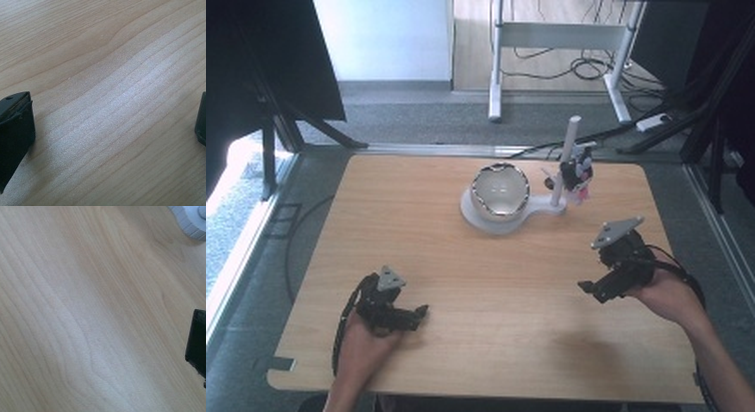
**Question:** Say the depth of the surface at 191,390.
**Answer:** 24.2 centimeters

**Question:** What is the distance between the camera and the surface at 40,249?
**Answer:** 22.0 centimeters

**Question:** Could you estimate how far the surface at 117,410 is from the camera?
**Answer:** 21.1 centimeters

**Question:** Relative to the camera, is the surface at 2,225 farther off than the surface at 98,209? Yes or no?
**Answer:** No

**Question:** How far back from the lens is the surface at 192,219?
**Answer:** 27.9 centimeters

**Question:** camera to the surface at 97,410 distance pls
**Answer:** 20.5 centimeters

